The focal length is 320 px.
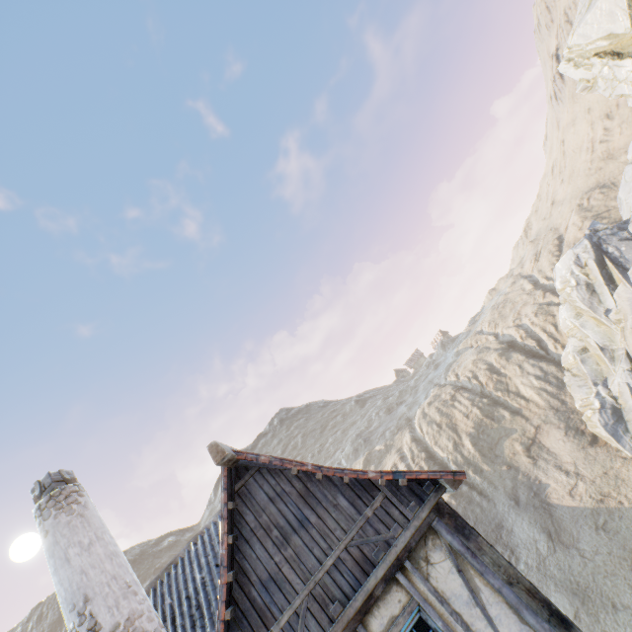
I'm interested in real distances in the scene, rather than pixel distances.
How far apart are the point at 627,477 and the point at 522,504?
7404mm

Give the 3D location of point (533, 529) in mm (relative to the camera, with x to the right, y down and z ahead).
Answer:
(15385, 15106, 22328)

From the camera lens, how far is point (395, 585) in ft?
15.4

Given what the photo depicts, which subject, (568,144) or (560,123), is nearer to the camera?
(568,144)

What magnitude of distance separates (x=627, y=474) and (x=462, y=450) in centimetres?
1494

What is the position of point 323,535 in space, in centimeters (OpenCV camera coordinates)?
(12, 344, 495)

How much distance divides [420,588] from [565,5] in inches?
3343

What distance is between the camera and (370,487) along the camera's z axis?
17.1ft

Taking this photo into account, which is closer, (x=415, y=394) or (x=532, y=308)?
(x=532, y=308)

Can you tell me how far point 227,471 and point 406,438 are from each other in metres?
45.5

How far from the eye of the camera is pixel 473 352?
47.0 meters

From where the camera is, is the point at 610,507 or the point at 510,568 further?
the point at 610,507

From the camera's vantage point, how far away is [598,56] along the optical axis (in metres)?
21.4

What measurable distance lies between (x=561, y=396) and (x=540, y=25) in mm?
77950

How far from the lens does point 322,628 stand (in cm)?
443

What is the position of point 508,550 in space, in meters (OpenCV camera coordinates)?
(13.84, 16.90, 22.77)

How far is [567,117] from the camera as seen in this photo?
53750 mm

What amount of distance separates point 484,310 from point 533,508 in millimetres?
47328

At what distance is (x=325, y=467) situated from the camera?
205 inches

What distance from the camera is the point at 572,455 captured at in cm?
2388

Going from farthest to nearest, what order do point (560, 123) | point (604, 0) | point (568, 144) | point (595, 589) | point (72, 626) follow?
point (560, 123), point (568, 144), point (604, 0), point (595, 589), point (72, 626)

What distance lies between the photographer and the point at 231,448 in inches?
220

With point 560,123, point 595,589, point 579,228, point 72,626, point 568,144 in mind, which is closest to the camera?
point 72,626
